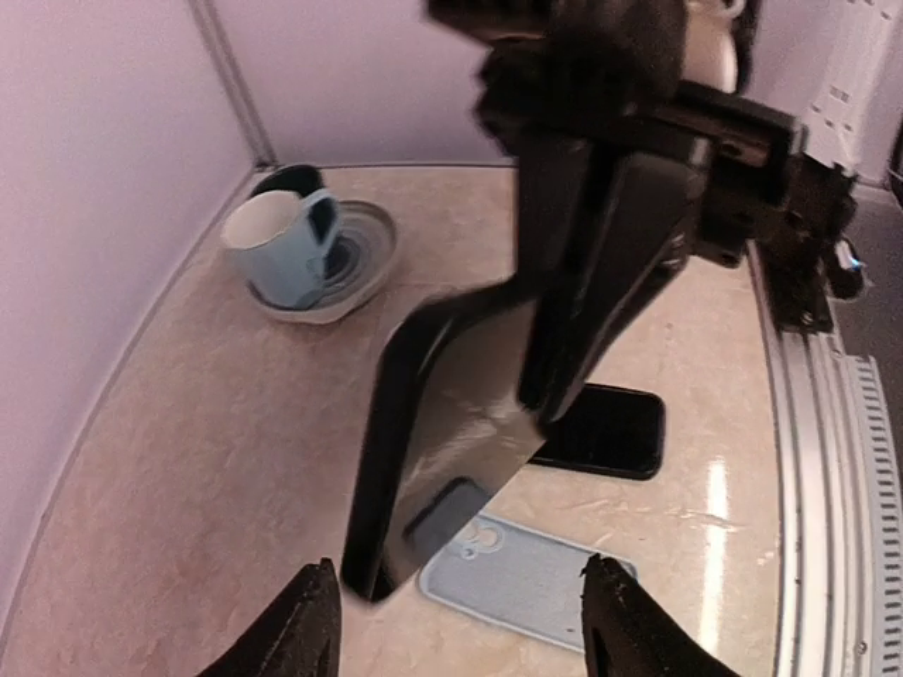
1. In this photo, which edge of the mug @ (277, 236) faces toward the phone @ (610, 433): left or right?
right
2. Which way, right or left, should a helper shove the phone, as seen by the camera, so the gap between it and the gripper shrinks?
left
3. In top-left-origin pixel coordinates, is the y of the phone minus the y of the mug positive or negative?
positive
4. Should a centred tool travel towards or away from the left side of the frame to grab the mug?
towards
